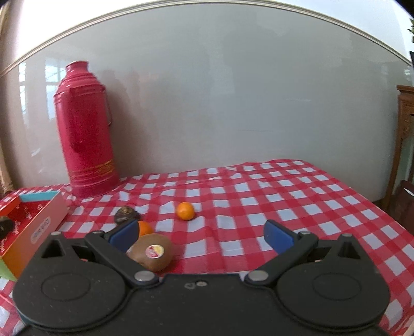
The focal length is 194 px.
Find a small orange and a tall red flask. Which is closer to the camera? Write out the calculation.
Small orange: pixel (185, 210), depth: about 31.6 cm
Tall red flask: pixel (86, 131), depth: about 38.8 cm
Depths: 31.6 < 38.8
Answer: small orange
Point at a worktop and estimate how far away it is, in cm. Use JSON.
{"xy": [285, 196], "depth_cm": 36.6}
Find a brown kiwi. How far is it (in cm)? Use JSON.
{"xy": [151, 252], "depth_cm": 20.6}
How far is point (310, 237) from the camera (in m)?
0.08
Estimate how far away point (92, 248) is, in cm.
7.1
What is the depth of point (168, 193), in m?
0.42
